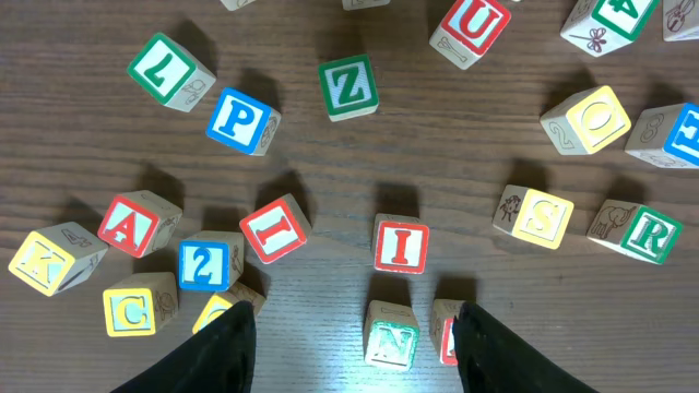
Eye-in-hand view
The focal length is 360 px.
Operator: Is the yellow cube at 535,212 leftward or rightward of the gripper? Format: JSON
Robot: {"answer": "right"}
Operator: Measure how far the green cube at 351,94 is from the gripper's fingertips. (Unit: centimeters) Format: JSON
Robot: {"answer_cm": 13.9}
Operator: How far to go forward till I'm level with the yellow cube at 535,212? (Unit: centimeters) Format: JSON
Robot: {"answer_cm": 11.2}
